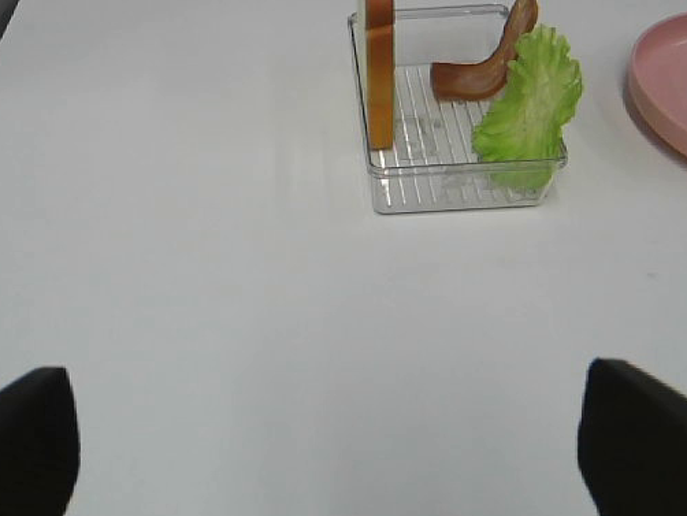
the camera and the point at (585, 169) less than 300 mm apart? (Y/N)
N
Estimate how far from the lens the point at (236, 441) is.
Looks like 378 mm.
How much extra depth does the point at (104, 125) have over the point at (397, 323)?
Estimated 115 mm.
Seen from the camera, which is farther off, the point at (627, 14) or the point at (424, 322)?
My answer is the point at (627, 14).
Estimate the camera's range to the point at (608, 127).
That's 543 mm.
